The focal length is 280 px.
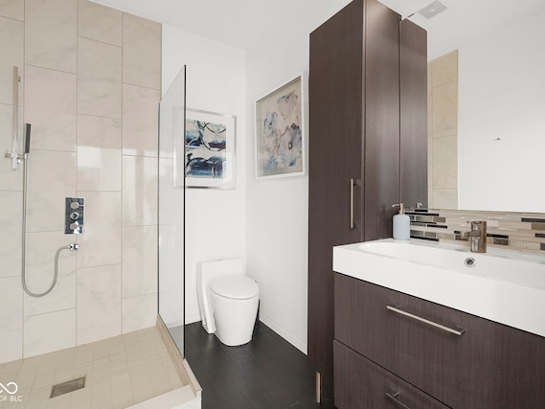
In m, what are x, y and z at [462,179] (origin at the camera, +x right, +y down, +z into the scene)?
(0.91, -0.12, 1.29)

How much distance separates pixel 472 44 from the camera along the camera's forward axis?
4.08 feet

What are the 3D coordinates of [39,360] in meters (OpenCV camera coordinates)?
(-1.59, 1.07, 1.98)

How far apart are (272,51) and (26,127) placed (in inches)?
75.3

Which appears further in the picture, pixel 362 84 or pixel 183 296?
pixel 183 296

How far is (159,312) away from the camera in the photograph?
7.97 feet

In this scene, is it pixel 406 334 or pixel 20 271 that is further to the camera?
pixel 20 271

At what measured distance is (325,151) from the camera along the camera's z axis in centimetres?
155

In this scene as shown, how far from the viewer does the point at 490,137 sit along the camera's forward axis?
1.19 m

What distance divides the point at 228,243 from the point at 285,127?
1263 millimetres

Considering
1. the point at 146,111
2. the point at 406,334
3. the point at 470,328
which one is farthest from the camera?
the point at 146,111

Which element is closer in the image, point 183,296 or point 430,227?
point 430,227

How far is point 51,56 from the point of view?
6.78 ft

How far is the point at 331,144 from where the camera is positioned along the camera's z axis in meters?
1.51

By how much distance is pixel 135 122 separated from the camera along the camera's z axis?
2358 mm

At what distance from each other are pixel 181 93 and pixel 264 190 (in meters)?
1.09

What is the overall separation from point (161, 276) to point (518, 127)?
2.47 m

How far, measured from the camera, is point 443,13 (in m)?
1.36

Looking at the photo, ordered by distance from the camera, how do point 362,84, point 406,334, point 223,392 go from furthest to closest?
point 223,392, point 362,84, point 406,334

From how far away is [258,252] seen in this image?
8.66ft

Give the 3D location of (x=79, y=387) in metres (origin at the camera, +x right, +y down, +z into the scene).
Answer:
(-1.14, 1.08, 1.70)

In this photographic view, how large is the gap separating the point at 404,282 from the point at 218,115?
2294 millimetres

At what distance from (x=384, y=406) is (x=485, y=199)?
0.95 metres
